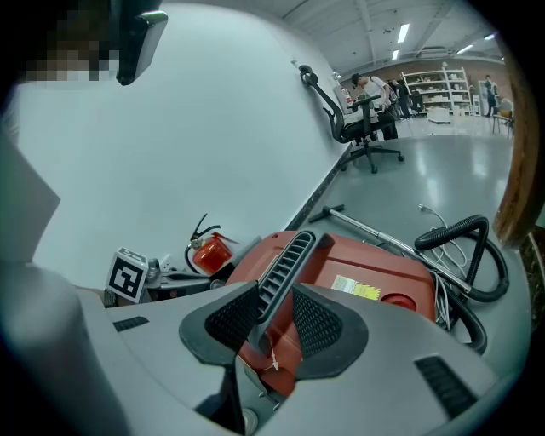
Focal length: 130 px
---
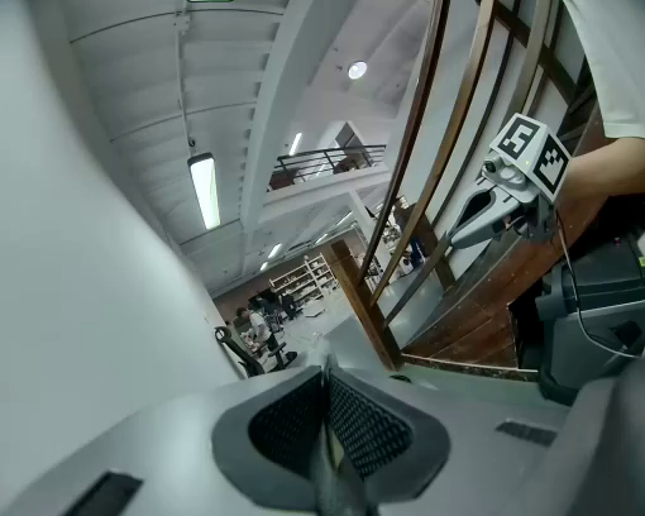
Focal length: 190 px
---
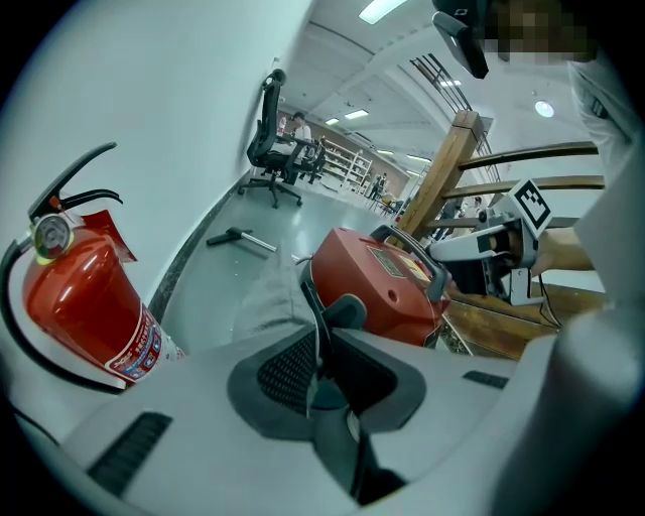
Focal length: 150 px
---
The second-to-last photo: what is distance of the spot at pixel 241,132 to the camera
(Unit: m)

1.523

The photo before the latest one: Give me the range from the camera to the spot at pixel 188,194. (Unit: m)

1.817

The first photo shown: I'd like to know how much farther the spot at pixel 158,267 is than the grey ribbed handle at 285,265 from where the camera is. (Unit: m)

0.080

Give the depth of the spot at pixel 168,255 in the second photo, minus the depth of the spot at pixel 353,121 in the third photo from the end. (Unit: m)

0.765

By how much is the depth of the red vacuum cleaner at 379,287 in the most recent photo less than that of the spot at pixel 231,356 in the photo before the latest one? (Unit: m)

1.834

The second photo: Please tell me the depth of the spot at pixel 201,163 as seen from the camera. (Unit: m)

1.148

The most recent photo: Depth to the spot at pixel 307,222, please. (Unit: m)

1.336

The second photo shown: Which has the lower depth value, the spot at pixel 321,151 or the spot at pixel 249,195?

spot at pixel 249,195

